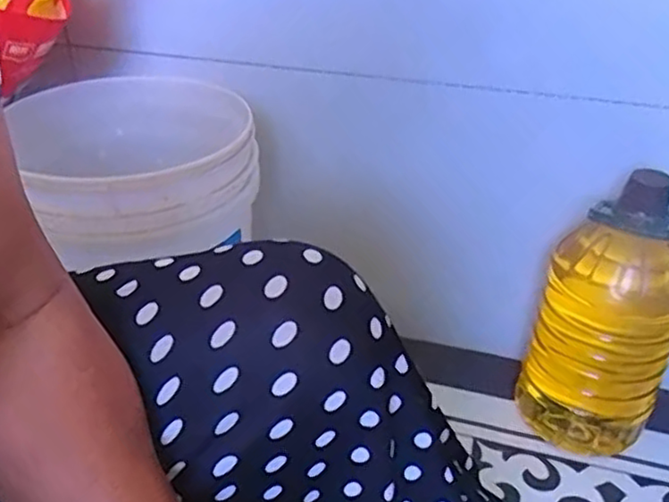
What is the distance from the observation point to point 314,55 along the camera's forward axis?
83.5cm

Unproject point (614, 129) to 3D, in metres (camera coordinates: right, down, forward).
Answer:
(0.315, -0.137, 0.772)

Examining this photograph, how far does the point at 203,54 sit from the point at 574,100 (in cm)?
45.5

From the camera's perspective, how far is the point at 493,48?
787 millimetres

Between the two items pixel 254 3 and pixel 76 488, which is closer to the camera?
pixel 76 488

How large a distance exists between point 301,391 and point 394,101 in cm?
53.0

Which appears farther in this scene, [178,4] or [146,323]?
[178,4]

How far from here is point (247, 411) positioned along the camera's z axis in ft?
1.298

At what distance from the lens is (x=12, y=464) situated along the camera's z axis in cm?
32.8

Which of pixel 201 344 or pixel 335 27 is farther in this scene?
pixel 335 27

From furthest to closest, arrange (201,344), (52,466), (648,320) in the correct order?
(648,320)
(201,344)
(52,466)

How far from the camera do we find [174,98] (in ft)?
2.838

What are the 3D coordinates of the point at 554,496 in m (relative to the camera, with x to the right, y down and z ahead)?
(0.256, 0.287, 0.797)

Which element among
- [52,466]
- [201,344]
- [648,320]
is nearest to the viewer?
[52,466]

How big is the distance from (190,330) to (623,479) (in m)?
0.657

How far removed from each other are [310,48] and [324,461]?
0.556 meters

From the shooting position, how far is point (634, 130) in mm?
762

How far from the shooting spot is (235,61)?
2.803 feet

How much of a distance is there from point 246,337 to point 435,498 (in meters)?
0.196

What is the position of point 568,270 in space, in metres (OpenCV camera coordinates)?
(0.285, 0.024, 0.833)

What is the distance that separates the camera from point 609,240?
0.795m

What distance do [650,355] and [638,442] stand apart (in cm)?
16.4

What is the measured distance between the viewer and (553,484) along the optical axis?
81.0 centimetres
